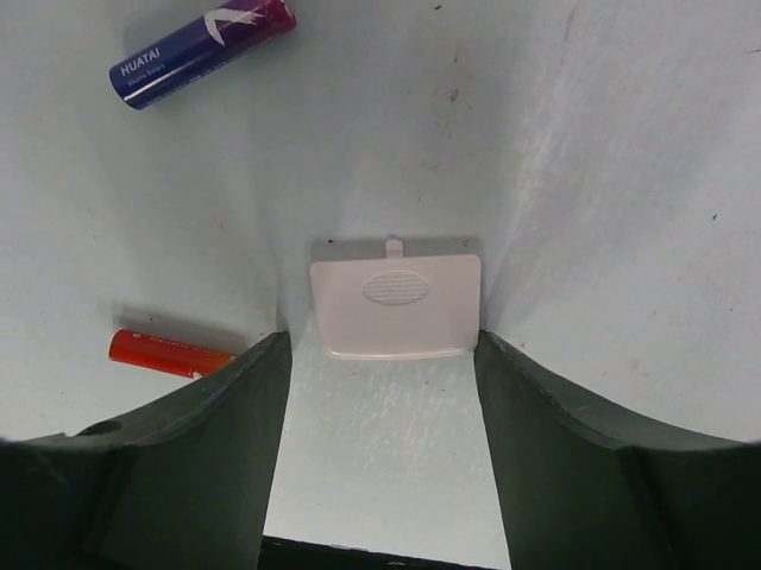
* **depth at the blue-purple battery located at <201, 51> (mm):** 101
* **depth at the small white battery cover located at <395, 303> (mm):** 145
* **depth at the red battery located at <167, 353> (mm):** 147
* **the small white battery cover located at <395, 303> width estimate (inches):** 2
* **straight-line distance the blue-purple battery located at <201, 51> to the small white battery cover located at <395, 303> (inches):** 3
